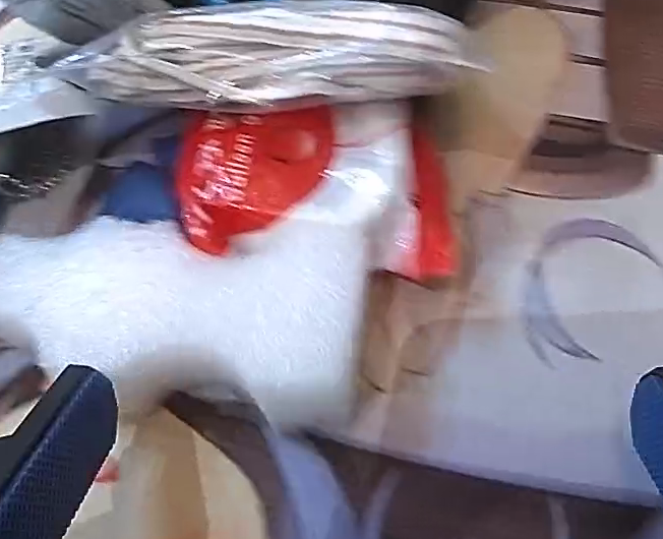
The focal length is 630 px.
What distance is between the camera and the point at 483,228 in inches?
6.04

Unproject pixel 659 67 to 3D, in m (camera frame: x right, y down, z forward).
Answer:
(0.111, -0.067, 0.183)

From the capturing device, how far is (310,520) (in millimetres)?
118

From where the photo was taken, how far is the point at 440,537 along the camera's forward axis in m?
0.11

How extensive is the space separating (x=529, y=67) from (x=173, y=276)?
0.427ft

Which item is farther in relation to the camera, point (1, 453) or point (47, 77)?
point (47, 77)

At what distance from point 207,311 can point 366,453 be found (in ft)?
0.14

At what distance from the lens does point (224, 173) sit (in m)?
0.14

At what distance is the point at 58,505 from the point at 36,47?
17.2 centimetres

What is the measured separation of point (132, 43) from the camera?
0.473 feet

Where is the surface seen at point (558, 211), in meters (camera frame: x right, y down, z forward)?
(0.059, -0.014, 0.154)

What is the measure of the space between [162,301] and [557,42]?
15.5cm

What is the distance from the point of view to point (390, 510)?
118 mm

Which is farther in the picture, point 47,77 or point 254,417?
point 47,77

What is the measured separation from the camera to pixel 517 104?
0.584 feet

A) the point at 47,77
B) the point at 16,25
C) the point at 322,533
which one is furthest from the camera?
the point at 16,25

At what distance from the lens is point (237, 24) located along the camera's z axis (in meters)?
0.14

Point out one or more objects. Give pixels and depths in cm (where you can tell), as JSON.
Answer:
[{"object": "cord bag", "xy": [287, 55]}, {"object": "red packet", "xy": [256, 172], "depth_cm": 14.1}, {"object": "fluffy white cloth", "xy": [185, 299], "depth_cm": 13.2}]
